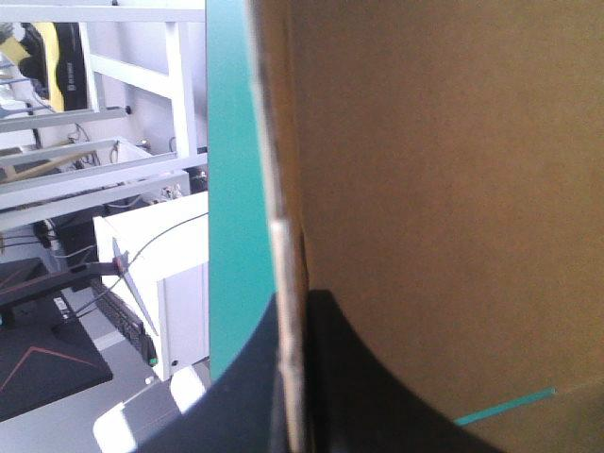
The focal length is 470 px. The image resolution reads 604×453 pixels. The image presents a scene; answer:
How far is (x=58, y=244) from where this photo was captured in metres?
2.013

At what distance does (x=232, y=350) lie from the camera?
60.4 cm

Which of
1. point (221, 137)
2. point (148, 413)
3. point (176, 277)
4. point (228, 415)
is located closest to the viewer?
point (228, 415)

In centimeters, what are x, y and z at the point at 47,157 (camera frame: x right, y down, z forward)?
(-153.8, -28.4, 289.3)

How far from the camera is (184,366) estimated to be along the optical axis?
1.503 metres

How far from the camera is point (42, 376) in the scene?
1.222 meters

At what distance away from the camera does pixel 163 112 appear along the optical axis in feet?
7.045

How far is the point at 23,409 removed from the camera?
1136mm

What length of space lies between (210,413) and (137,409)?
2.239 meters

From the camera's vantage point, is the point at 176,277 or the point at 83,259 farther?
the point at 83,259

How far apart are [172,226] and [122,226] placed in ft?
0.510

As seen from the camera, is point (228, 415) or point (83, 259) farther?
point (83, 259)

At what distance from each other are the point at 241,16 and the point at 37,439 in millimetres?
2600

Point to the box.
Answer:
(454, 189)

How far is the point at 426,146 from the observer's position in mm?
167

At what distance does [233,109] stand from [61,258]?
1861mm

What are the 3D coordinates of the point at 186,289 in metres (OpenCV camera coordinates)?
(-0.326, 0.251, 1.363)

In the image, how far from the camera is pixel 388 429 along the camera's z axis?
0.062 meters
